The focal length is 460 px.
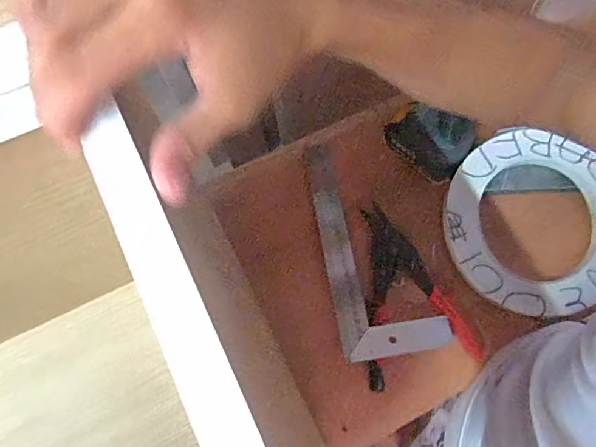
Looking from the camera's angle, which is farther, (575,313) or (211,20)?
(575,313)

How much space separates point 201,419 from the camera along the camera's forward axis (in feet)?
0.620

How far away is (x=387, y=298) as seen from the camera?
0.573 meters

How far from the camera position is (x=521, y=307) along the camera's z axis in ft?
1.859

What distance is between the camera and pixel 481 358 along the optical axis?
0.563m

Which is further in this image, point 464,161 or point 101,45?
point 464,161

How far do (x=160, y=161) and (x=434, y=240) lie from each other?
0.466m

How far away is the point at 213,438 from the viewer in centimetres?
18.6

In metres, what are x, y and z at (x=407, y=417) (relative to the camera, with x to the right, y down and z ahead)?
(0.140, 0.247, 0.578)

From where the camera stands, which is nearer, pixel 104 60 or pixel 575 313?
pixel 104 60

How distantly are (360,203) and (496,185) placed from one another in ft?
0.626

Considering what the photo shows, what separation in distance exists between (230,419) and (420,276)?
1.454 feet

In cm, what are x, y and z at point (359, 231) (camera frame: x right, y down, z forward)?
(8.4, 1.0, 61.7)

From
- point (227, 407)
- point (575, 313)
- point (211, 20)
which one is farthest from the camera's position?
point (575, 313)

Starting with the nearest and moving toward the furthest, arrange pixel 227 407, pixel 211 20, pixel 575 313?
pixel 227 407, pixel 211 20, pixel 575 313

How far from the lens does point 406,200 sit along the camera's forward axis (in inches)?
24.78

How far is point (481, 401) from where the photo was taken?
499 mm

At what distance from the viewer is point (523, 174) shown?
0.626m

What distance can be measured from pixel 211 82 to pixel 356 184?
1.406 feet

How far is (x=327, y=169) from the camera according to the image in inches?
25.20

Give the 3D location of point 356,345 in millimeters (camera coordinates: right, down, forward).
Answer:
(71, 145, 544)

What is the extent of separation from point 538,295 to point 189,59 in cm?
52.7

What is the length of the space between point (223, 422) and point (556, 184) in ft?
1.967
